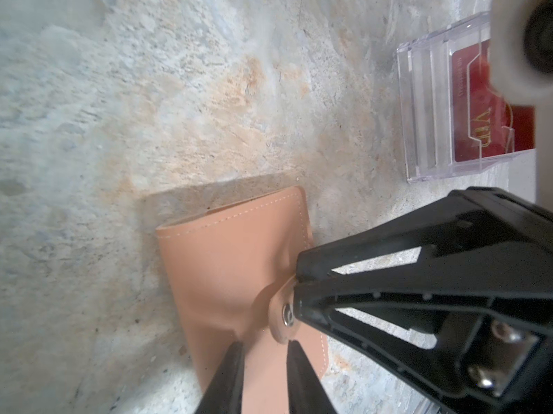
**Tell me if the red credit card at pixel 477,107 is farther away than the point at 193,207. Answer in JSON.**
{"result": true}

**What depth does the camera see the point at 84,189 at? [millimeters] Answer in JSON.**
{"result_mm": 73}

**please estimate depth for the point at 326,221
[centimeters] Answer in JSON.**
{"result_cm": 14.8}

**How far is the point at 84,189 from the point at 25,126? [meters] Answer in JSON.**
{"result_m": 0.021}

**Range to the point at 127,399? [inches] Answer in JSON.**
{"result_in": 3.2}

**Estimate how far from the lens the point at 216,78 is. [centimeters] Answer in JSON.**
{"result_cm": 10.0}

